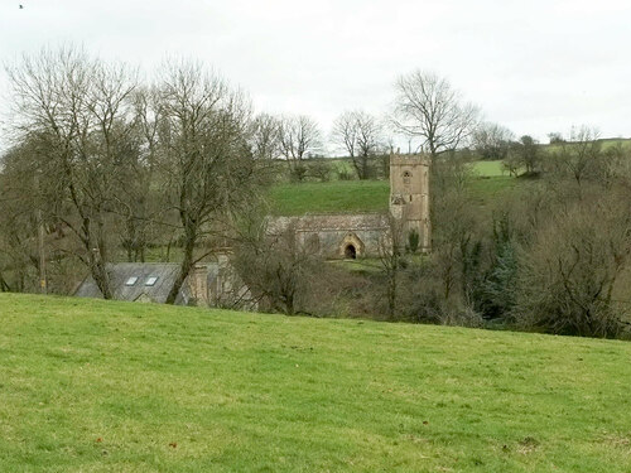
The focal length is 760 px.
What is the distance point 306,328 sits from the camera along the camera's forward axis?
71.5 feet

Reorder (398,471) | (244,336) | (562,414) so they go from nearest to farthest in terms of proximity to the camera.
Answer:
1. (398,471)
2. (562,414)
3. (244,336)

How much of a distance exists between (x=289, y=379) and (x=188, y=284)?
98.7 feet

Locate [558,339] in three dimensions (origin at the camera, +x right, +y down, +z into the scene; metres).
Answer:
(7.54, 3.21, 23.64)

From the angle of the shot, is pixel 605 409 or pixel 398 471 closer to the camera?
pixel 398 471

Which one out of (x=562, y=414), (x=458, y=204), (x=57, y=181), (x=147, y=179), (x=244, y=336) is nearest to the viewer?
(x=562, y=414)

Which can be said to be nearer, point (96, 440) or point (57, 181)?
point (96, 440)

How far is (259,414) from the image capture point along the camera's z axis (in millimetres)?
11830

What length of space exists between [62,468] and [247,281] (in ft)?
107

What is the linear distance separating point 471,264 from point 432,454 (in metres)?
47.7

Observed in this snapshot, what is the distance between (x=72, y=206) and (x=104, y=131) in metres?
3.46

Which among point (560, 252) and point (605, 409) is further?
point (560, 252)

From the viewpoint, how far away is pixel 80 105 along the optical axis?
30641 mm

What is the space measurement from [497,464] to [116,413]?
554 cm

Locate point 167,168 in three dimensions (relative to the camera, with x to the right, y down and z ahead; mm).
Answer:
(-6179, -2839, 31423)

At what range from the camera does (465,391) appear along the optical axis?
48.2 feet

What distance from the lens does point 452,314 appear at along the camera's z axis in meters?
49.1

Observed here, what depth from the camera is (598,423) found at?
13.0m

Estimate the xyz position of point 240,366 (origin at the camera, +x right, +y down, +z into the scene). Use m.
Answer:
(-1.54, 2.67, 15.51)

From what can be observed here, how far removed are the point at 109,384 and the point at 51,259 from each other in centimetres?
3359

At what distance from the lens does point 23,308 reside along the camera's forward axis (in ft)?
70.2

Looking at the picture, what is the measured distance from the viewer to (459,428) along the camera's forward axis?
12028 millimetres

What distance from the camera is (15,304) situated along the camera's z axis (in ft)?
72.8
